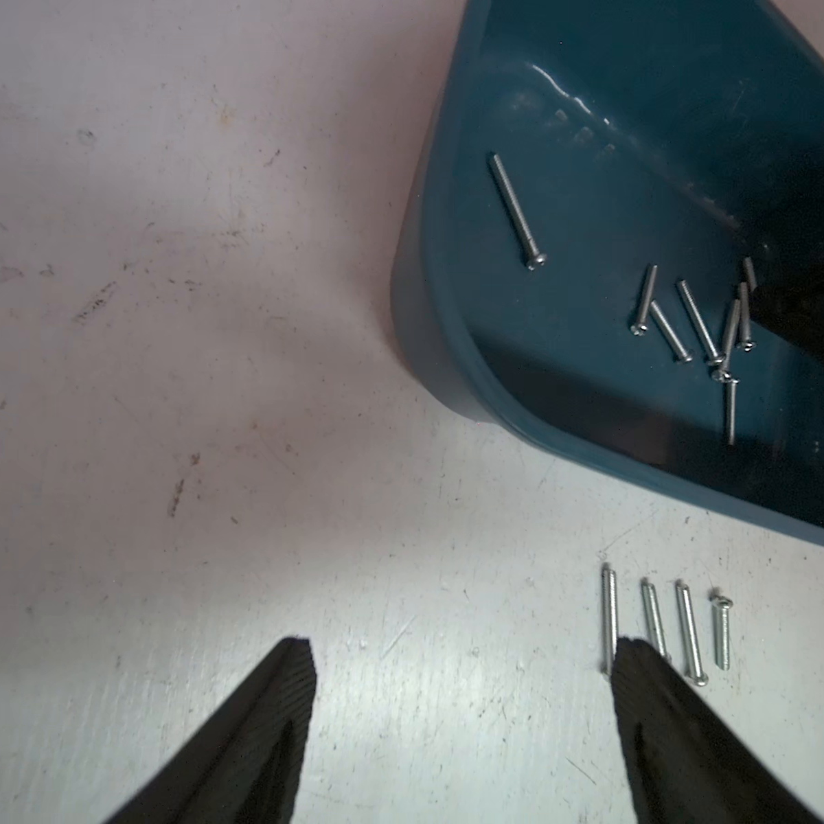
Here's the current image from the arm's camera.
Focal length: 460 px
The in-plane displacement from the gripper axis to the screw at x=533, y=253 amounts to 1.2 in right and 2.2 in up.
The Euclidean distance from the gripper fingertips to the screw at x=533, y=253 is 5.6 in.
